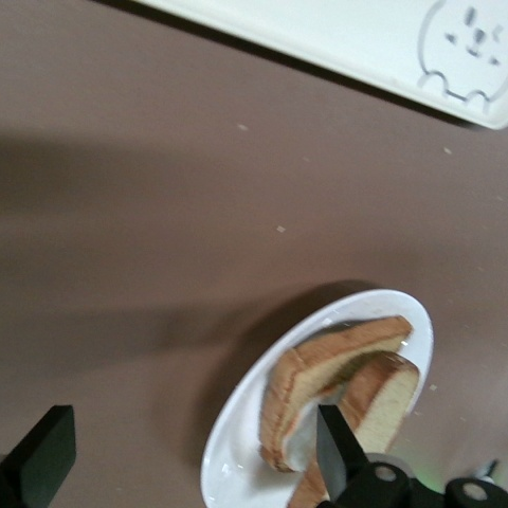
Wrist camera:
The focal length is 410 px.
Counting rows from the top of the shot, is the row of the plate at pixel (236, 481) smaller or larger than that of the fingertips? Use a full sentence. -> The row number is larger for the plate at pixel (236, 481).
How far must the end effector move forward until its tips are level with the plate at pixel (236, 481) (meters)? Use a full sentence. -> Only counting the approach direction, the plate at pixel (236, 481) is forward of the fingertip plane by 0.141 meters.
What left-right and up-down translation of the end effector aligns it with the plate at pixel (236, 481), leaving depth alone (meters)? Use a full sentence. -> To face the plate at pixel (236, 481) head-on, the hand should translate 0.021 meters to the right and 0.123 meters down.
